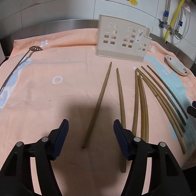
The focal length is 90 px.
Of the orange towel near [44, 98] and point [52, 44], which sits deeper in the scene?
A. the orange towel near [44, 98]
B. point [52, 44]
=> B. point [52, 44]
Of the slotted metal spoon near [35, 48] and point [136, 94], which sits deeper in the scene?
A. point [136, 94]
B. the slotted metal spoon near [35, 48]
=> B. the slotted metal spoon near [35, 48]
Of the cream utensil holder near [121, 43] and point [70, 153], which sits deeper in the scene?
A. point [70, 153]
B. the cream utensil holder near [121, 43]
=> B. the cream utensil holder near [121, 43]
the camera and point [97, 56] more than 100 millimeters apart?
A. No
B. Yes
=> B. Yes
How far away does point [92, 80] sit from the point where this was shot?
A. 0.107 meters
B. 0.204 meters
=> B. 0.204 meters
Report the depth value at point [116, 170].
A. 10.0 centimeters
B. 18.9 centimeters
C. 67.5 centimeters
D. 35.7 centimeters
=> A. 10.0 centimeters
